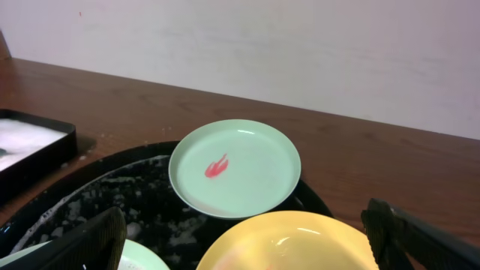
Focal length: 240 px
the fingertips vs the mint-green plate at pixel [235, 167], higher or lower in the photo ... lower
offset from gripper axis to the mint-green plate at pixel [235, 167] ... 0.4 centimeters left / 12.3 centimeters down
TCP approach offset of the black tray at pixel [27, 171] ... 19.6 centimeters
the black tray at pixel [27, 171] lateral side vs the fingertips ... left
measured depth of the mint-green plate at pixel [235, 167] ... 36.0 centimeters
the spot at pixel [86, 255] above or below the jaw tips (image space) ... below
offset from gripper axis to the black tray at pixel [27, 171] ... 28.0 centimeters left / 10.7 centimeters down
